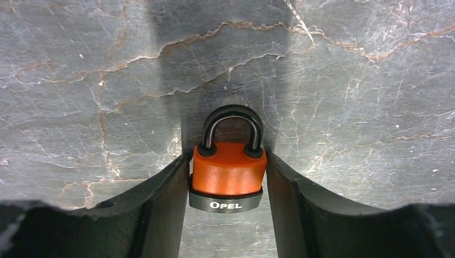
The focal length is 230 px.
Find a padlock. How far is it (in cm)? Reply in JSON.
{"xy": [229, 163], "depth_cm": 12.7}
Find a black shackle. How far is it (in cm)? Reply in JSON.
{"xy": [231, 111], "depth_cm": 11.7}
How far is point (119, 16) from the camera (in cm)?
9.3
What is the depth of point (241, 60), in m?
0.106
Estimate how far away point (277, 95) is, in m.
0.119
